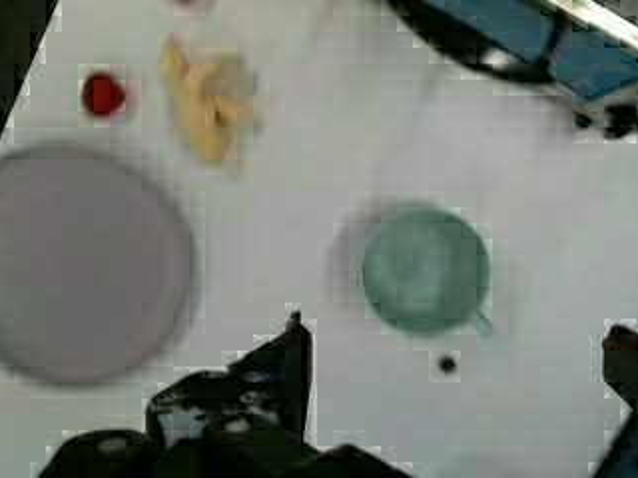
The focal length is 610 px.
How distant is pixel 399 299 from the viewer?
561 millimetres

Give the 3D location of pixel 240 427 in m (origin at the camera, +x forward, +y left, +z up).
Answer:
(0.099, 0.013, -0.030)

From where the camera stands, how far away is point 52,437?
0.570 m

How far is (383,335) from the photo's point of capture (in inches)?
22.43

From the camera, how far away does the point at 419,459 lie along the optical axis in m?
0.562

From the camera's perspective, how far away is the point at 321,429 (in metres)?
0.566

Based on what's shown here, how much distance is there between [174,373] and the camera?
1.872ft

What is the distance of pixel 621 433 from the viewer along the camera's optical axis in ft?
1.835

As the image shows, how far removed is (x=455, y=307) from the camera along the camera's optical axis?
558 mm

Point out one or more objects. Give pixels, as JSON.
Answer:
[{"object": "pale yellow peeled banana", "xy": [202, 98]}, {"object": "small glossy red strawberry", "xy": [104, 92]}, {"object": "round mint-green mug", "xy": [423, 267]}, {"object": "flat round grey-lilac plate", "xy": [66, 261]}]
